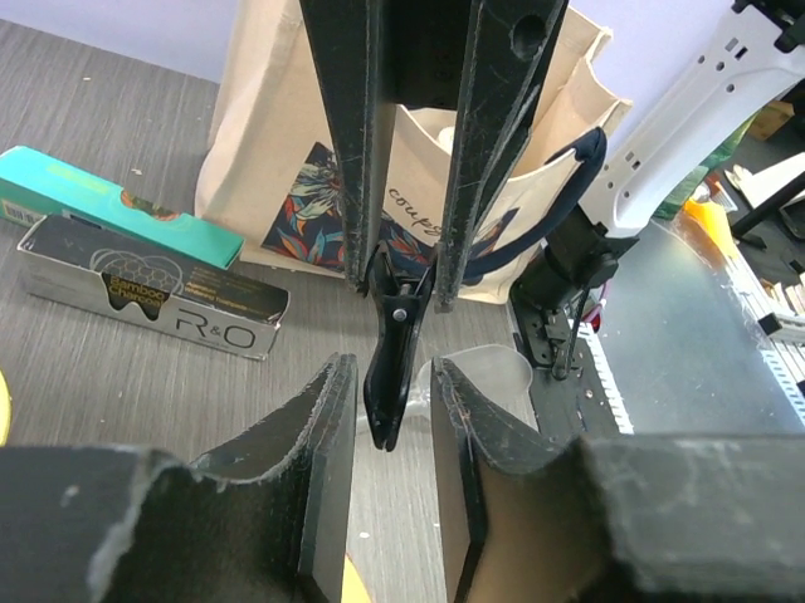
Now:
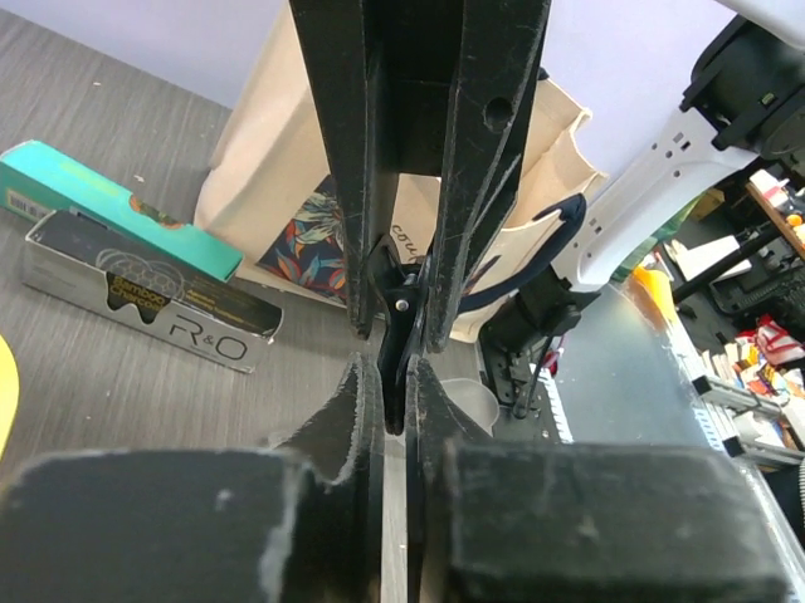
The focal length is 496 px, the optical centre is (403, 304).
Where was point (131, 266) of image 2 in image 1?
[126, 265]
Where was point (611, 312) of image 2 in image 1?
[660, 253]
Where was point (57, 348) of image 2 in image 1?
[66, 354]
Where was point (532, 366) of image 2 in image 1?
[571, 322]
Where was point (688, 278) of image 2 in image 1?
[754, 205]
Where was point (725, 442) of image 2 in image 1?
[799, 384]
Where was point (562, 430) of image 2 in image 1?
[609, 387]
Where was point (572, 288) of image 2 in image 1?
[609, 233]
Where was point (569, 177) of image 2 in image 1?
[587, 110]
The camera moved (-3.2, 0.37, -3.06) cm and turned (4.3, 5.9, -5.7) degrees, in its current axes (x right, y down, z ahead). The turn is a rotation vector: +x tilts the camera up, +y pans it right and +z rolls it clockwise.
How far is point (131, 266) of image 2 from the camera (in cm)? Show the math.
Match in image 1: (126, 265)
Lens distortion: small
Corrected for the turn = (126, 265) rotated by (-4.3, -5.9, 5.7) degrees = (60, 269)
Parallax in x = 60 - 131 = -71 px
Pixels from centre = 60 - 403 = -343 px
Depth = (focal length * move right - pixels from centre * move ahead) / parallax = (496 * (-3.2) - (-343) * (-3.06)) / (-71) = (-1587.2 - 1049.58) / (-71) = -2636.78 / (-71) = 37.1 cm
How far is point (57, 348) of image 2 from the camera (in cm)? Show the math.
Match in image 1: (66, 354)
Lens distortion: small
Corrected for the turn = (66, 354) rotated by (-4.3, -5.9, 5.7) degrees = (-24, 358)
Parallax in x = -24 - 57 = -81 px
Pixels from centre = -24 - 403 = -427 px
Depth = (focal length * move right - pixels from centre * move ahead) / parallax = (496 * (-3.2) - (-427) * (-3.06)) / (-81) = (-1587.2 - 1306.62) / (-81) = -2893.82 / (-81) = 35.7 cm
